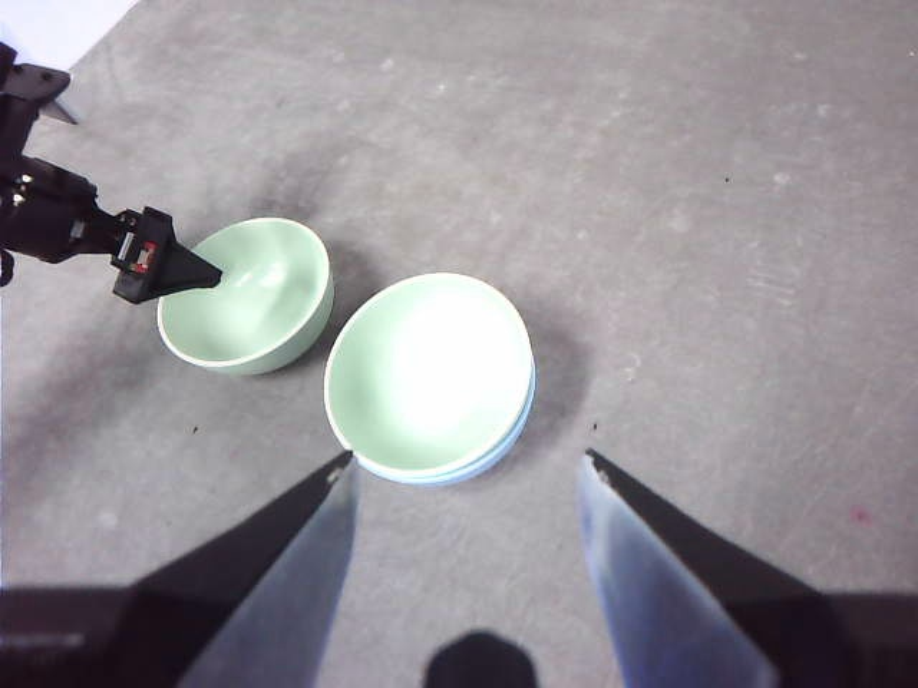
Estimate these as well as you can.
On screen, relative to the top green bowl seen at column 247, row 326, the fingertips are lower.
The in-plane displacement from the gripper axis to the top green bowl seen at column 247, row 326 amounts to 18.1 cm to the left and 10.7 cm down.
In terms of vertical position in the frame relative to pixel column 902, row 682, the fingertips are further up.
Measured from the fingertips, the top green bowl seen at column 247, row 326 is 43.6 cm away.
